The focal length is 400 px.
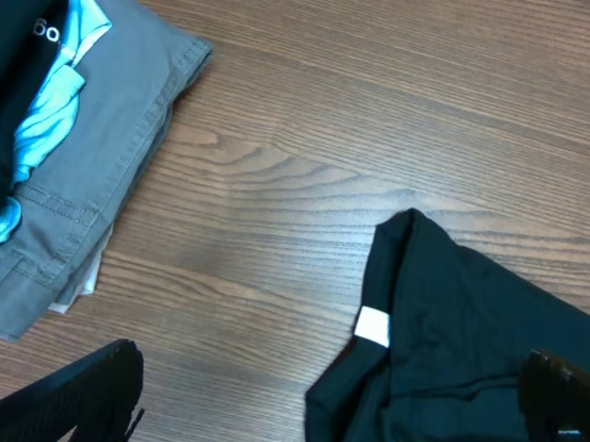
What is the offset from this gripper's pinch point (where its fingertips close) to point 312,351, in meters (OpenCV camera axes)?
(0.008, 0.080, 0.252)

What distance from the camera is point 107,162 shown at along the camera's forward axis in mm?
297

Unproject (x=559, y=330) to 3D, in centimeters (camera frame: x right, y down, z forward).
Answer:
(24.8, 10.3, 34.9)

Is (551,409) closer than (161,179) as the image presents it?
Yes

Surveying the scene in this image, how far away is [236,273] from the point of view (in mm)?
353

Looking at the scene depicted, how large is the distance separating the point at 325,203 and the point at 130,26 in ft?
0.670

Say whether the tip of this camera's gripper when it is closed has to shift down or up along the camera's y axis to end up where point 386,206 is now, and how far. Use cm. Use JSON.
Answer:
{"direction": "up", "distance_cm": 4.7}

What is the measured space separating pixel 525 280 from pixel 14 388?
44.4 cm

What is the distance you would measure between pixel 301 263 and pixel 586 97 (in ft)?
1.105

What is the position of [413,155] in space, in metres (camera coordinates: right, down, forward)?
(0.112, -0.062, 0.369)

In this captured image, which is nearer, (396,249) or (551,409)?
(551,409)

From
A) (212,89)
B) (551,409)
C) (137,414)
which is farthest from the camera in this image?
(212,89)

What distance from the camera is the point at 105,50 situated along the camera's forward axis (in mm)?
305

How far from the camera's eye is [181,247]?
0.354 metres

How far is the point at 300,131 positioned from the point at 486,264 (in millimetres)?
210

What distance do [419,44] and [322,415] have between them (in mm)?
356

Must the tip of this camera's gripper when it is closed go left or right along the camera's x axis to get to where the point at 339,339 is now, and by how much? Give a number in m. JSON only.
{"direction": "right", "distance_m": 0.031}

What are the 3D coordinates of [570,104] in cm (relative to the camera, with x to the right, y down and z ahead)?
(28.1, -11.9, 37.9)

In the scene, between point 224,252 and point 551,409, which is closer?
point 551,409

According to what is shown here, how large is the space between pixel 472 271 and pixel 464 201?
6.6 cm

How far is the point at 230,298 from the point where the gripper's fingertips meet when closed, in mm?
265

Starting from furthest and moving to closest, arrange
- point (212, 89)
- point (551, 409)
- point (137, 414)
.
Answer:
point (212, 89)
point (137, 414)
point (551, 409)

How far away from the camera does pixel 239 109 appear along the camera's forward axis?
0.369m

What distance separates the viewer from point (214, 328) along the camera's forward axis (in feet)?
1.138

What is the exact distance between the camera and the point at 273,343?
0.346 metres

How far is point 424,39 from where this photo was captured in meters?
0.382

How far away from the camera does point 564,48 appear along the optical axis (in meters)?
0.386
